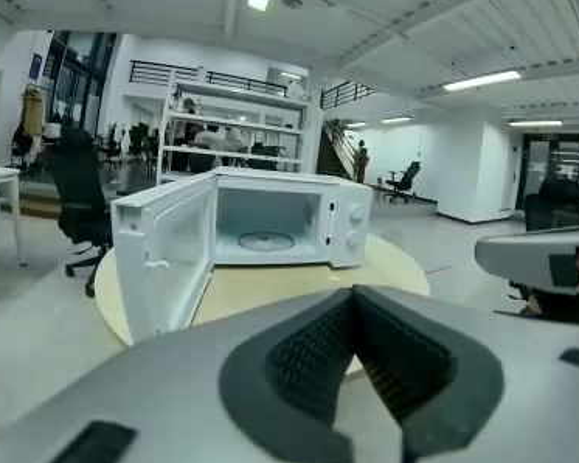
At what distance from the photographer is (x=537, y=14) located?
0.831 metres

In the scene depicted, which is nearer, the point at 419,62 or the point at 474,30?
the point at 474,30

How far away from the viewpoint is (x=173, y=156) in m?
3.393

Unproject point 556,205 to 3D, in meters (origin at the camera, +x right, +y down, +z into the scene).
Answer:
(1.865, -0.056, 1.011)

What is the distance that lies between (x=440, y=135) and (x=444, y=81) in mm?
1448

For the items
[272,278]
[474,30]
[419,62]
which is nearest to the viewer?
[272,278]

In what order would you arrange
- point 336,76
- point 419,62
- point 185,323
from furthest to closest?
1. point 336,76
2. point 419,62
3. point 185,323

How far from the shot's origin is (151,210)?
0.272m

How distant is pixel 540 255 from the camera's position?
0.097 metres

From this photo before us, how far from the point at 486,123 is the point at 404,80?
202.1cm

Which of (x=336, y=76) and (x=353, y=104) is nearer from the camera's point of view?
(x=336, y=76)

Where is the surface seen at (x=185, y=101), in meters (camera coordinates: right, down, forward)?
(-1.571, -1.742, 3.016)

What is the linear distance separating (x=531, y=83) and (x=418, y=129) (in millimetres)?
2769

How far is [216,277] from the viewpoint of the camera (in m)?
0.617

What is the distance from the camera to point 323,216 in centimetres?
68.3

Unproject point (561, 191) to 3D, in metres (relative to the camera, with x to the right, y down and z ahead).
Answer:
(1.903, -0.156, 0.972)

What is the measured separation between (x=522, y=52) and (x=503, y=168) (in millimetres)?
3025

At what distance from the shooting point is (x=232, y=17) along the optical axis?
227.9cm

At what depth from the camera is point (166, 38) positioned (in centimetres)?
273.7

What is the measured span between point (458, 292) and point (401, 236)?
160.6 cm

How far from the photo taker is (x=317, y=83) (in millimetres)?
3396

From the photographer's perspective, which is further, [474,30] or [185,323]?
[474,30]

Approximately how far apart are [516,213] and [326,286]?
638.9 cm
